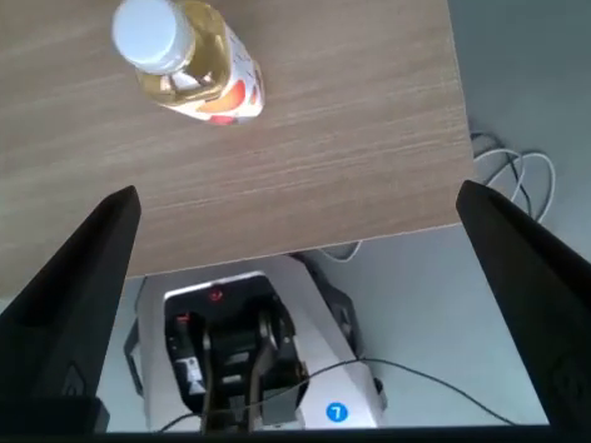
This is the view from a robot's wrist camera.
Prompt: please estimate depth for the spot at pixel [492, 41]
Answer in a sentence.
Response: Its depth is about 1.08 m.

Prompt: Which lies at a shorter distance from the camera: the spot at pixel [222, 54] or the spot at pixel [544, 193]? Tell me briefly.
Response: the spot at pixel [222, 54]

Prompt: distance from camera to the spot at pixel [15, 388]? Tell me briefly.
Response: Close to 0.06 m.

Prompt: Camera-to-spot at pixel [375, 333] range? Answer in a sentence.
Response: That's 1.15 m.

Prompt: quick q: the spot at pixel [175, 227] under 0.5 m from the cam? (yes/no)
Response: Yes

